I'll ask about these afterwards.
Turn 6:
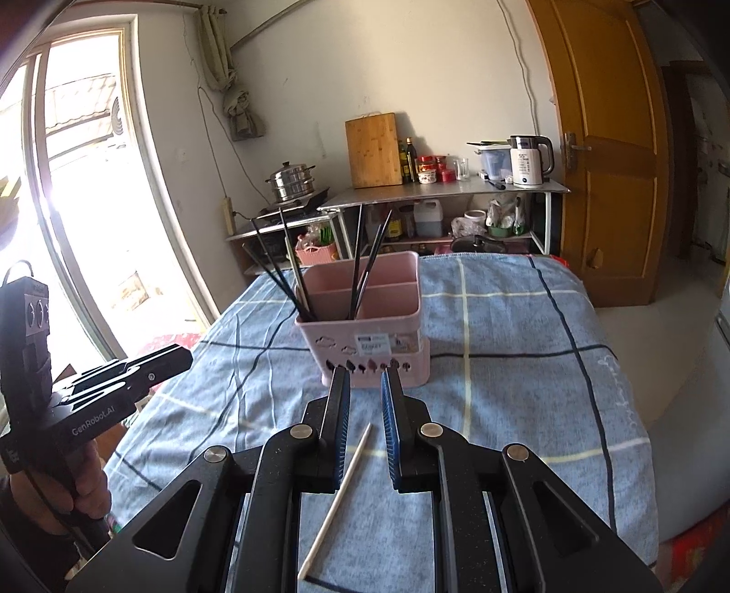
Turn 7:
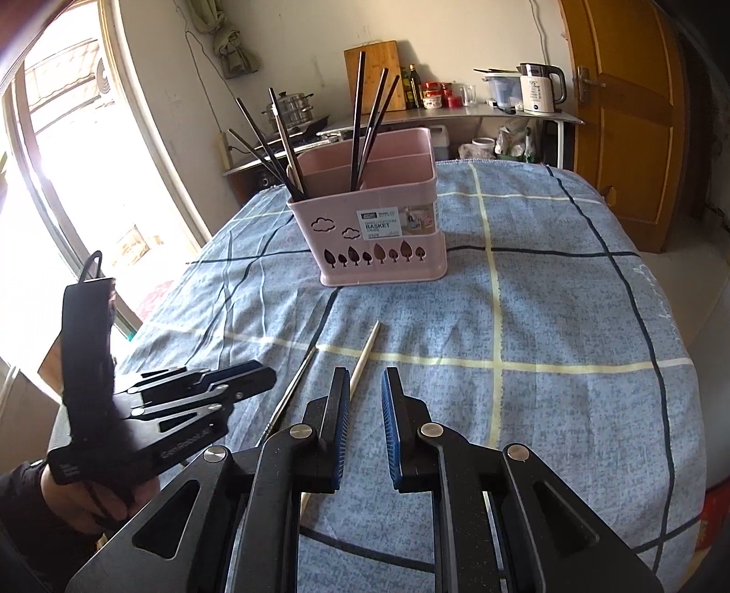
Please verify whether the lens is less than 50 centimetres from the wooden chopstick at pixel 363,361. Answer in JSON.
{"estimate": true}
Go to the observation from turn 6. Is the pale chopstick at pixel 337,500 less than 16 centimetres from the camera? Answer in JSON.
{"estimate": false}
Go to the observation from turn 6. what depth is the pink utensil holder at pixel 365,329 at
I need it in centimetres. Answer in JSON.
{"estimate_cm": 31.0}
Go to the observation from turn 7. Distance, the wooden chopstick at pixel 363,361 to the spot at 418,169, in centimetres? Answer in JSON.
{"estimate_cm": 19.1}
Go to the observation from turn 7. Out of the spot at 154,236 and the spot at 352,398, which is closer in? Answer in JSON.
{"estimate": "spot at 352,398"}
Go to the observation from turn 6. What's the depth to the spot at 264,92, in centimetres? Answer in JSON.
{"estimate_cm": 139.6}
